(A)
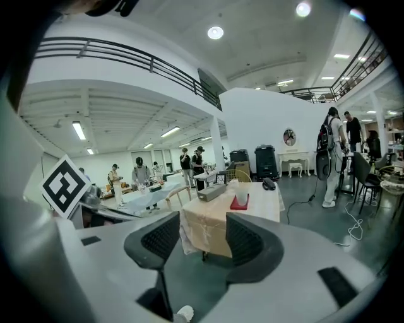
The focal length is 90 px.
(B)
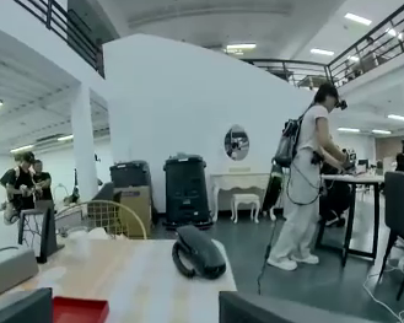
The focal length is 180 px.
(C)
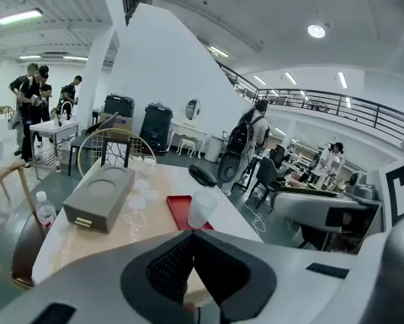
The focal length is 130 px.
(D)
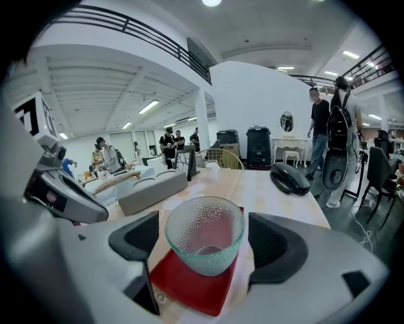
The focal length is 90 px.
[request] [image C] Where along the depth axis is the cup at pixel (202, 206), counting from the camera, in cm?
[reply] Roughly 34 cm.
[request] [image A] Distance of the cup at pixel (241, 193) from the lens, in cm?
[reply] Roughly 54 cm.
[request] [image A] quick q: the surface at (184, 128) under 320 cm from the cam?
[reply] No.
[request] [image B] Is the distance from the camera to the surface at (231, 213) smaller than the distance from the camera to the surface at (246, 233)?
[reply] No.
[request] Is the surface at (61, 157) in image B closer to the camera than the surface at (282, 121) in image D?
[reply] No.
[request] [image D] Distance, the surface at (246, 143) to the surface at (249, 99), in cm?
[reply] Roughly 131 cm.
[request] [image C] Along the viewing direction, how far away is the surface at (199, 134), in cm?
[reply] Roughly 337 cm.
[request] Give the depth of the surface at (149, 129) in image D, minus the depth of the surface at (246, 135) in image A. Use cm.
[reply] 156 cm.
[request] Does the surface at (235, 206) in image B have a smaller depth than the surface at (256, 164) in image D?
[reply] No.
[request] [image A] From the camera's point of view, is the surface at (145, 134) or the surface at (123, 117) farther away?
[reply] The surface at (145, 134).
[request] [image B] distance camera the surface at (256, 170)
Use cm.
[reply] Roughly 326 cm.
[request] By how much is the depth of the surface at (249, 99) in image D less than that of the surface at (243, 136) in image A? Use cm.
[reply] 87 cm.
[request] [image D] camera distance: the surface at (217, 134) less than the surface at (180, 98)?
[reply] Yes.
